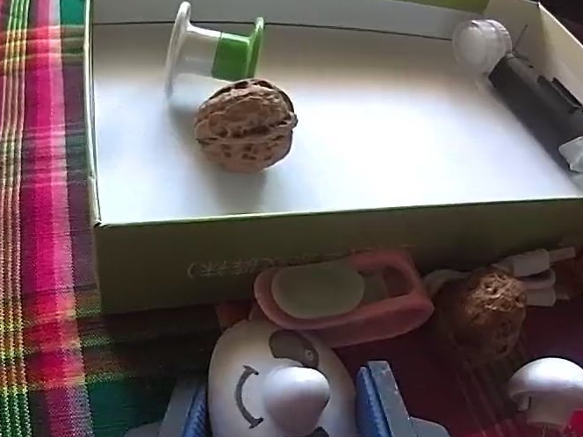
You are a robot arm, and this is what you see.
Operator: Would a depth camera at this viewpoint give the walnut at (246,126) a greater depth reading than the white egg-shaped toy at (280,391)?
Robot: Yes.
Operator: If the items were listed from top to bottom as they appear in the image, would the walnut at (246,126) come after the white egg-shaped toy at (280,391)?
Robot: No.
